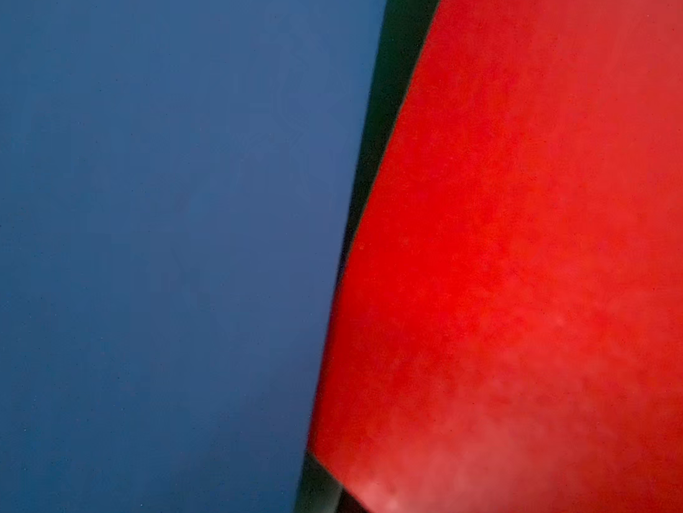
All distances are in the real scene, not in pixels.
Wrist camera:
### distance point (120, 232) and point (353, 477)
~5.0cm

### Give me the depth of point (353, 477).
~7.1cm

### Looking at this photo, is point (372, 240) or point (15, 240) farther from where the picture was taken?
point (372, 240)

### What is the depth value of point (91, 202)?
~5.0cm

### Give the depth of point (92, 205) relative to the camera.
~5.0cm

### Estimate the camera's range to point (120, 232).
~5.2cm

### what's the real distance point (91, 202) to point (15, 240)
~0.8cm

